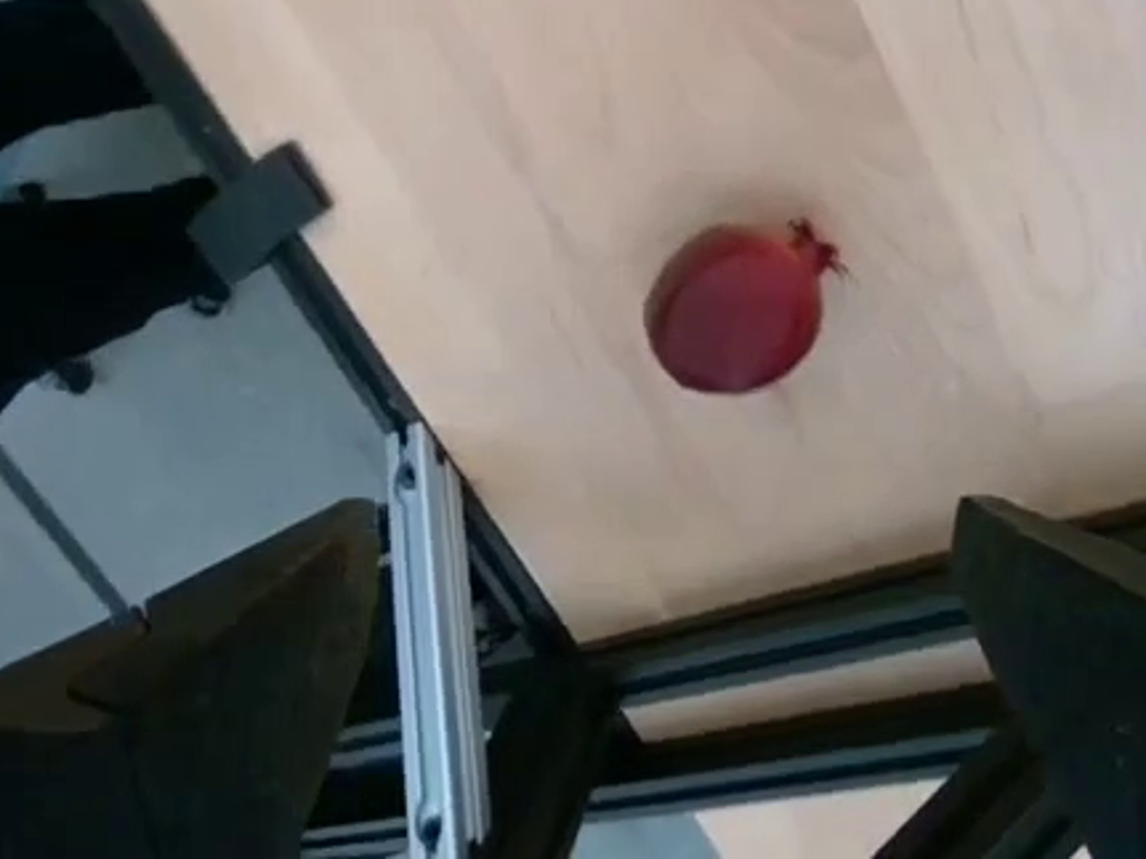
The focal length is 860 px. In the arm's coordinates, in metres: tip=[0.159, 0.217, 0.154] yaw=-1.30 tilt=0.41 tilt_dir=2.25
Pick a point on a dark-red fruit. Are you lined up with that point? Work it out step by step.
Dark-red fruit: at (737, 309)
Spot straight below the gripper: (829, 195)
Offset right in the picture ≈ -0.015 m
Offset up in the picture ≈ -0.021 m
Picture right, in the arm's axes = (cos(yaw), sin(yaw)) = (cos(-1.30), sin(-1.30)) = (0.267, -0.964)
Picture up, in the arm's axes = (-sin(yaw), cos(yaw)) = (0.964, 0.267)
Move = offset right × picture right + offset up × picture up = -0.015 × (0.267, -0.964) + (-0.021) × (0.964, 0.267) = (-0.024, 0.009) m
New position = tip + move = (0.159, 0.217) + (-0.024, 0.009) = (0.135, 0.226) m
Distance to move = √((-0.024)² + 0.009²) = 0.026 m
Lined up (within 0.02 m)? 0.026 ≥ 0.02, so no
